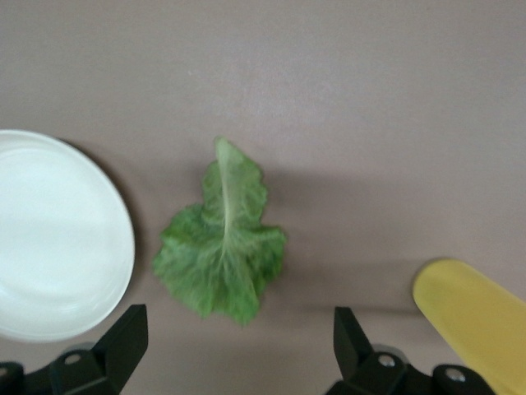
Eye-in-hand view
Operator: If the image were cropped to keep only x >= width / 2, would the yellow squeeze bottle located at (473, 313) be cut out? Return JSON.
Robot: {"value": "no"}
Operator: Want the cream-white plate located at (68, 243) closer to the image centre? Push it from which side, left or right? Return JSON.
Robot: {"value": "left"}
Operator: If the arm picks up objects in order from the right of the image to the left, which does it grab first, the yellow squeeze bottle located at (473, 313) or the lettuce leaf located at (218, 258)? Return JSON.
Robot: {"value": "the yellow squeeze bottle"}
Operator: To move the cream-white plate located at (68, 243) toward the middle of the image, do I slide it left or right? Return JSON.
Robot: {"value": "right"}
